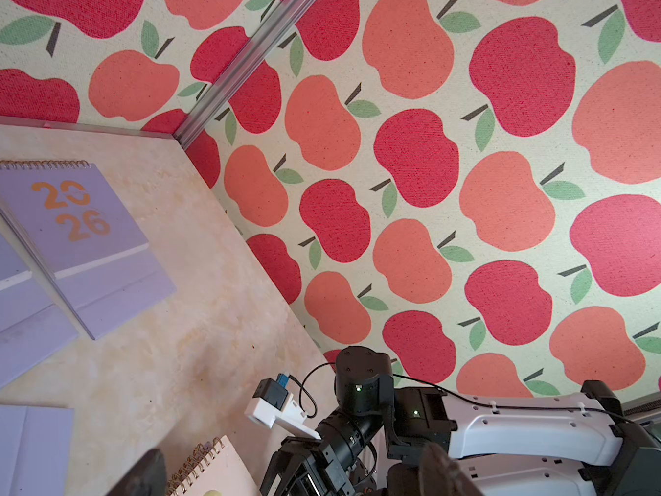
The lilac cover at <8, 184>: how far in front of the fingers, along the direction the hand points, in m?
=> 0.302 meters.
How far is the lilac cover at <8, 184> laterally from where the fingertips are, in m?
=> Left by 0.308 meters.
